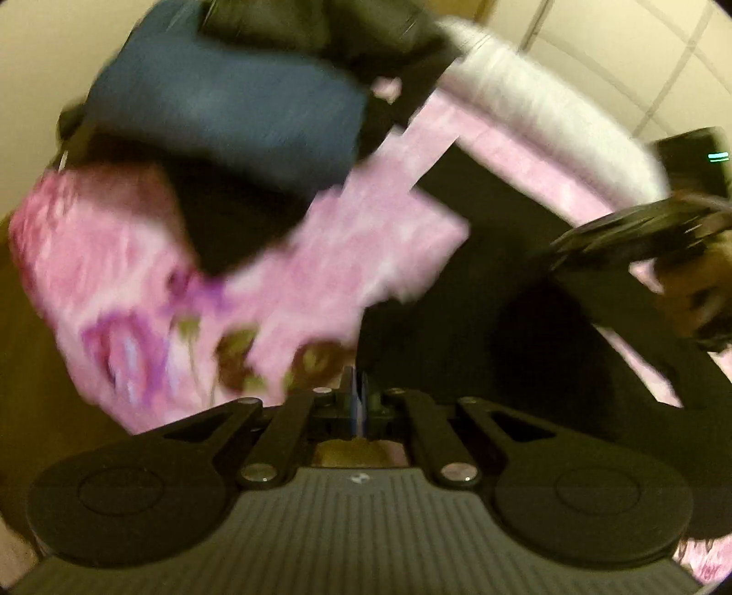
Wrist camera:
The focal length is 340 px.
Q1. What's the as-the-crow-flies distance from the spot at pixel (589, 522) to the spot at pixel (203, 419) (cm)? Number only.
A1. 9.3

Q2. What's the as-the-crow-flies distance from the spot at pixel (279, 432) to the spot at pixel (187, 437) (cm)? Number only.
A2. 2.5

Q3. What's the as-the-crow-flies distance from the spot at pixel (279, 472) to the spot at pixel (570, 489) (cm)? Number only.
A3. 5.8

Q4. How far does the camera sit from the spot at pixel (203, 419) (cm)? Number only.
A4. 8.3

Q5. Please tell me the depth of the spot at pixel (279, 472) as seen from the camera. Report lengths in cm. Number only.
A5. 6.1

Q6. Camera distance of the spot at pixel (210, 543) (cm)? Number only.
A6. 4.0

